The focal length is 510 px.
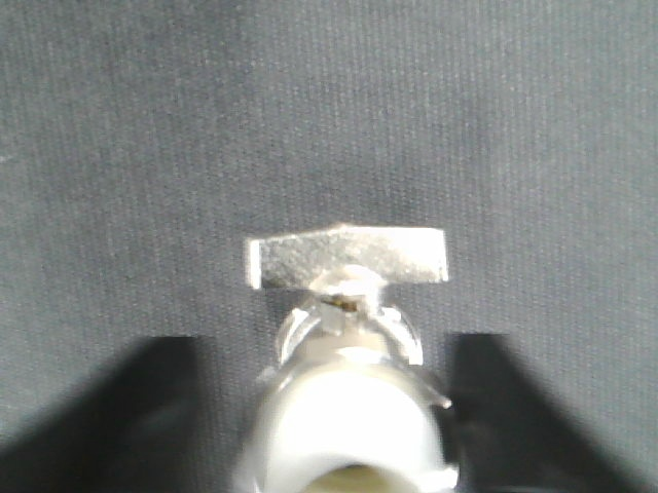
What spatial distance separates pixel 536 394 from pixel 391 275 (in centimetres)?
4.2

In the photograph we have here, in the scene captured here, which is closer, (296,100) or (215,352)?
(296,100)

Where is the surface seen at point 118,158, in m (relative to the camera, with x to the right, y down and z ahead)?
(-0.055, -0.018, 0.141)

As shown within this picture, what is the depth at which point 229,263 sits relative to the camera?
15.1 cm

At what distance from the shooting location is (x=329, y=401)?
0.089 metres

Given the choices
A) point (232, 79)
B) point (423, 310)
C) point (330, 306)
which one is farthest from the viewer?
point (423, 310)

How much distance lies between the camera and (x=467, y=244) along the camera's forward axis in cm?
15.8

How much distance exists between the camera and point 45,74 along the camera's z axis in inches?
5.59

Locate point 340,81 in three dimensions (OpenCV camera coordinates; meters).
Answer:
(0.007, -0.040, 0.142)

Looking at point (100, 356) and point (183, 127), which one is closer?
point (183, 127)

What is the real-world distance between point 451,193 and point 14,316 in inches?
5.55

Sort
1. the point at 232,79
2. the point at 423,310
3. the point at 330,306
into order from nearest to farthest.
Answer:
the point at 330,306, the point at 232,79, the point at 423,310

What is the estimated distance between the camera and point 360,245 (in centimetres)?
11.9

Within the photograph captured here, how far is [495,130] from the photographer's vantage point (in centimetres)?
15.3

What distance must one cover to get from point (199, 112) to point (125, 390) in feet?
0.257

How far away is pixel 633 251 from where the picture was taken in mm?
158

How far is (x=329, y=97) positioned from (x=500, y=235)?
68 millimetres

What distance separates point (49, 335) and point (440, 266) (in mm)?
120

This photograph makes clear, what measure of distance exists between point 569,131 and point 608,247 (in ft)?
0.125

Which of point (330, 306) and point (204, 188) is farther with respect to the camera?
point (204, 188)

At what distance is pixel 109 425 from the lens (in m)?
0.081

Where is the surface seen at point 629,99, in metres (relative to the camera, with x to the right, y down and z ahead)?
(0.092, -0.037, 0.151)

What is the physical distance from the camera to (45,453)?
0.069 metres
